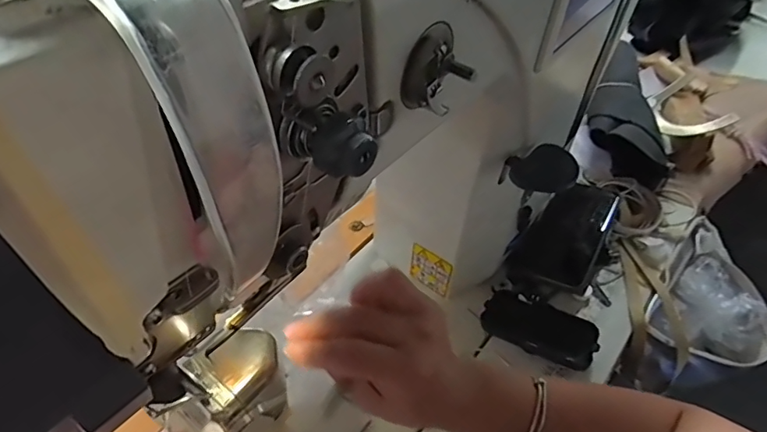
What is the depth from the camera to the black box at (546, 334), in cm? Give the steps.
Opposite edges: (484, 304), (597, 351)
True size across the view ≈ 12.6 cm
Size in the image = √((597 - 484)² + (351 - 304)²) = 122 px
Focal length ≈ 510 px
Distance from the camera = focal length · true size / size in the image = 510 · 12.6 / 122 = 52.7 cm
